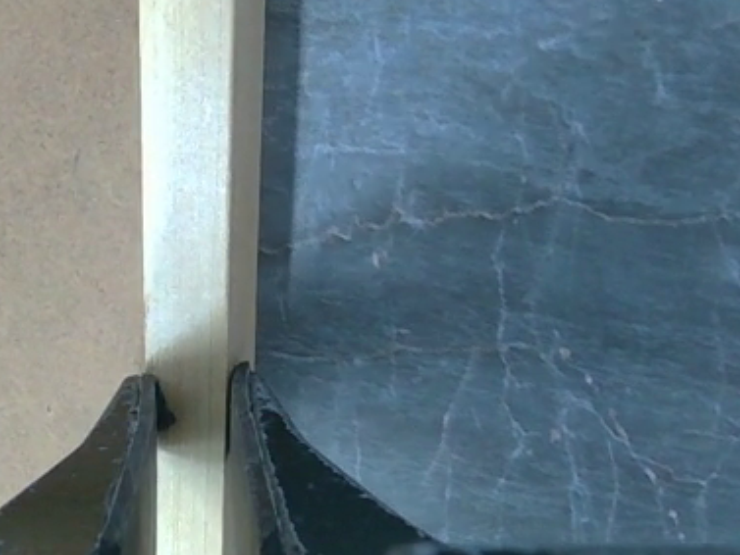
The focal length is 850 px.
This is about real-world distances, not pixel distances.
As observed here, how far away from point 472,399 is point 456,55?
56mm

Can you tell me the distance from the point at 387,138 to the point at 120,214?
0.050m

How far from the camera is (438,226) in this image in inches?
5.55

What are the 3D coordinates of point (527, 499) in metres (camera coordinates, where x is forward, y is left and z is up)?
(0.153, -0.026, -0.038)

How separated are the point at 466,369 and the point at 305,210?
38mm

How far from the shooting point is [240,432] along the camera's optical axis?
11.5cm

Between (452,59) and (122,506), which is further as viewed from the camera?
(452,59)

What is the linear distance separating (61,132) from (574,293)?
0.300 ft

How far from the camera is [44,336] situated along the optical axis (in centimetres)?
16.0

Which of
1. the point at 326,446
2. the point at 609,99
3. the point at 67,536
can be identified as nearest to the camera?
the point at 67,536

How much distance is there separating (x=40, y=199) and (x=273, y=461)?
0.269ft

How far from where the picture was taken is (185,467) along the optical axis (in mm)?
154

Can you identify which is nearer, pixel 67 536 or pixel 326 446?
pixel 67 536

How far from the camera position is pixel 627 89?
0.130 meters

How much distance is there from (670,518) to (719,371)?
0.088 ft

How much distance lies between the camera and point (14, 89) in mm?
147

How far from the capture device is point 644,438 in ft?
0.477

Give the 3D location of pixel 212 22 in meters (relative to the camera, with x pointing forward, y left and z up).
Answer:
(0.132, 0.025, 0.040)

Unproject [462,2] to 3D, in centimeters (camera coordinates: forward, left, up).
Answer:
(13.0, -1.3, 4.0)

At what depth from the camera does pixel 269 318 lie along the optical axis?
151 millimetres

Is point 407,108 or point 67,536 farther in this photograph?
point 407,108

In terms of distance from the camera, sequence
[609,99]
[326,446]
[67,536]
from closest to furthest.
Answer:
[67,536] < [609,99] < [326,446]

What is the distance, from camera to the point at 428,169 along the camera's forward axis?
0.138m
